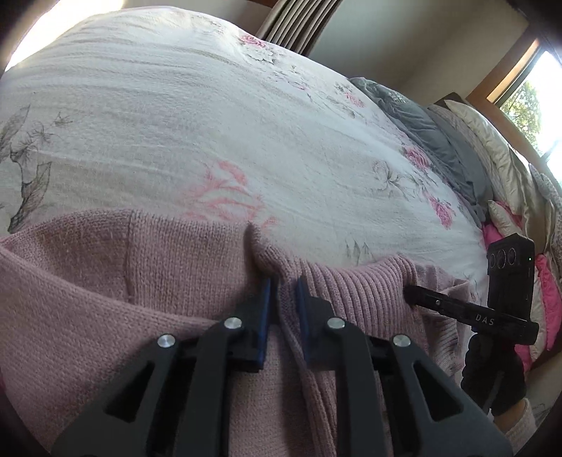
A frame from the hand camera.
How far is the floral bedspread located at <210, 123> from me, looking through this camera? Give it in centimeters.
Somewhere near 16.3 cm.
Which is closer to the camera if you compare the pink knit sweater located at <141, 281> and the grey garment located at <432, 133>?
Going with the pink knit sweater.
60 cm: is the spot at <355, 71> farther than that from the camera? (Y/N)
Y
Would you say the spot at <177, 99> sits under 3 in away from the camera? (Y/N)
N
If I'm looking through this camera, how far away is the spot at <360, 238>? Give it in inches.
Roughly 7.9 in from the viewpoint.
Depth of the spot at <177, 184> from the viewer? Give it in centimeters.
12.2 cm from the camera.
